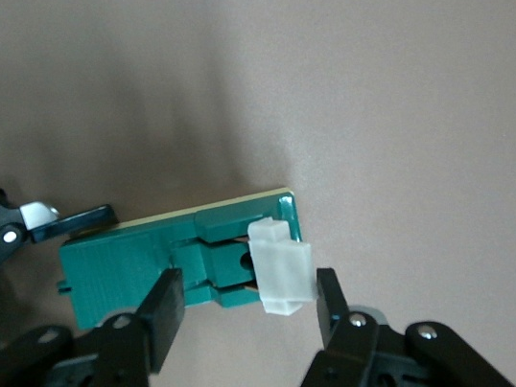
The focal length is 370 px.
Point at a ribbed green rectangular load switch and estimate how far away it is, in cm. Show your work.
Pixel: (111, 266)
Edges: (60, 290), (300, 238)
Span in pixels = √((300 - 60)² + (290 - 238)²) = 246 px
Real span ≈ 12.6 cm
Distance = focal length × real span / span in pixels = 370 × 12.6 / 246 = 19.0 cm
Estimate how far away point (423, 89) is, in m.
0.23
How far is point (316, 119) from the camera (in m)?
0.22
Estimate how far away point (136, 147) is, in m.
0.21
